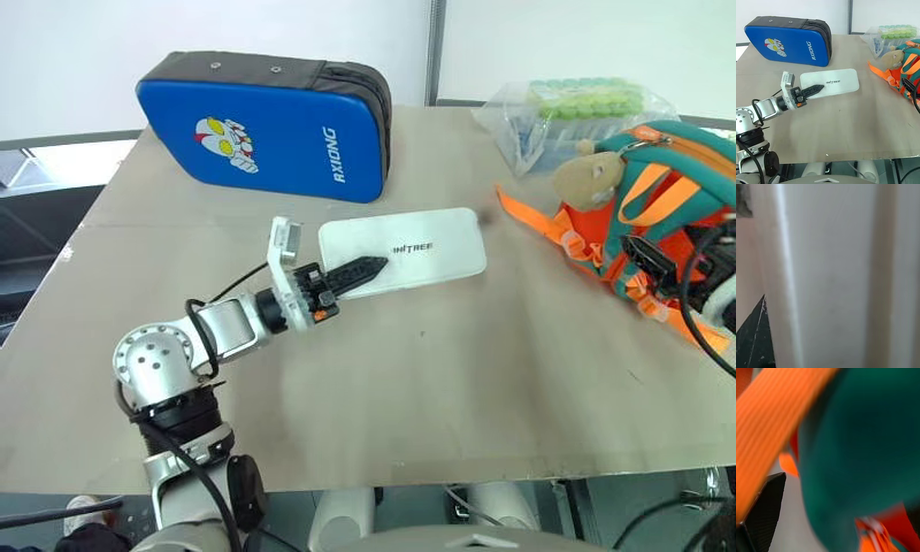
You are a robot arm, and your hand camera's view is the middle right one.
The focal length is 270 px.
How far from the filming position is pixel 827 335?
57 millimetres

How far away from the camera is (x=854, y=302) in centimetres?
5.7

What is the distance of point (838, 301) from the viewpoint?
0.056m

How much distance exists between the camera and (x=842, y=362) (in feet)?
0.196

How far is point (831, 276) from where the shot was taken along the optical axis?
0.055m

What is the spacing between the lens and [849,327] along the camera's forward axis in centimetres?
5.8

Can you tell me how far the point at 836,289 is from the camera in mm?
56
